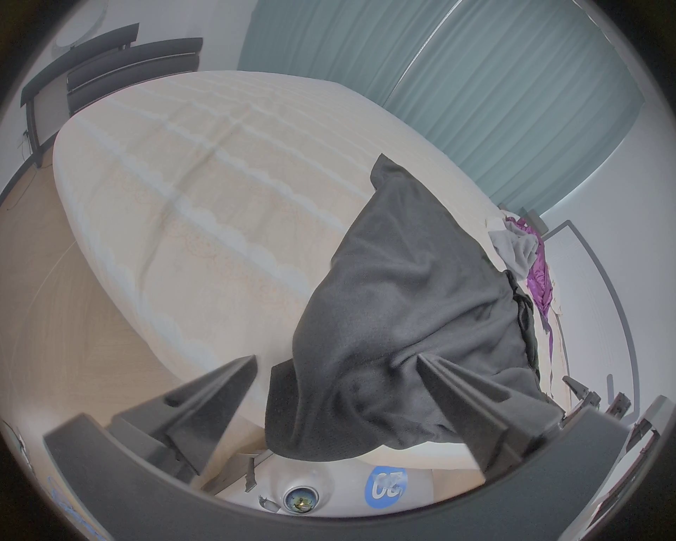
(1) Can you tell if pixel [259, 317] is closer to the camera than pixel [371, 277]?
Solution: yes
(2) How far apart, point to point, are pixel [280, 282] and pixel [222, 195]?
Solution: approximately 9.3 cm
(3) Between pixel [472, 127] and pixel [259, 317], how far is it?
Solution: approximately 177.9 cm
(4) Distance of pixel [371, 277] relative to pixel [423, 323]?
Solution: approximately 6.4 cm
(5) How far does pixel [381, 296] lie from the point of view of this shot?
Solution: approximately 14.4 cm
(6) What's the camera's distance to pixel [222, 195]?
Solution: approximately 13.3 cm
